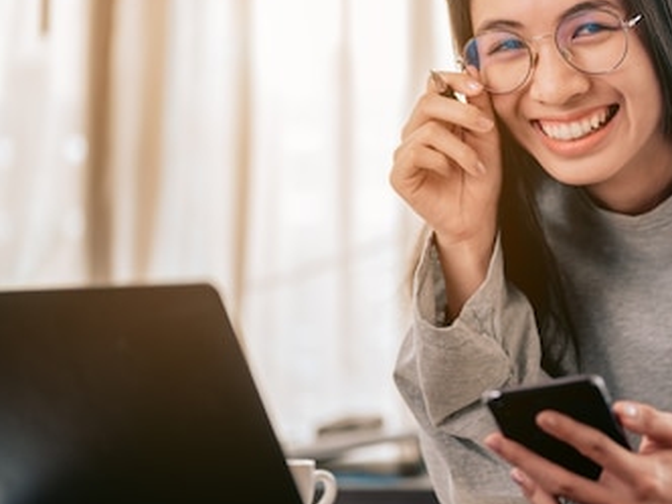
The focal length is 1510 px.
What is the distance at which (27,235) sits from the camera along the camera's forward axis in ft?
9.07

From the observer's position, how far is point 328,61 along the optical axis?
2635 mm

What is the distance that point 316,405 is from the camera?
2.60 m

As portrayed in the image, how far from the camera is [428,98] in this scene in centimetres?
145

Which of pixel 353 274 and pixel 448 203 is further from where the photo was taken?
pixel 353 274

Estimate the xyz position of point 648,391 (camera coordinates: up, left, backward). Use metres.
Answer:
(-0.13, -0.30, -1.44)

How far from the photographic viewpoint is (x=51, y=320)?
0.89 metres

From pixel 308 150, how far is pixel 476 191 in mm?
1182

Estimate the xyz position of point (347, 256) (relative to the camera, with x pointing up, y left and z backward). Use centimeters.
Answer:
(-1, -2, -260)

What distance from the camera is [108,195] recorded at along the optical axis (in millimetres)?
2765

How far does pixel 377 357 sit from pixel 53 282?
0.63 m

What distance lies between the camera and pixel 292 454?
244 centimetres

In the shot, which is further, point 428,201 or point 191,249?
point 191,249

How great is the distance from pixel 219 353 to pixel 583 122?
0.70 meters

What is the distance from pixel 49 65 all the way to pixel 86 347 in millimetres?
1992

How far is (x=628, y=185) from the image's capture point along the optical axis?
59.6 inches

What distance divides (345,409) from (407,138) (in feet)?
3.88

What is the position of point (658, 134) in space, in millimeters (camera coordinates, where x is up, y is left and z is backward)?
(116, -320, -1485)

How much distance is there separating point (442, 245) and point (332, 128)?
1187mm

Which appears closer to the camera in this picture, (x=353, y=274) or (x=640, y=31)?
(x=640, y=31)

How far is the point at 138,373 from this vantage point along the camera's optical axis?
858 mm
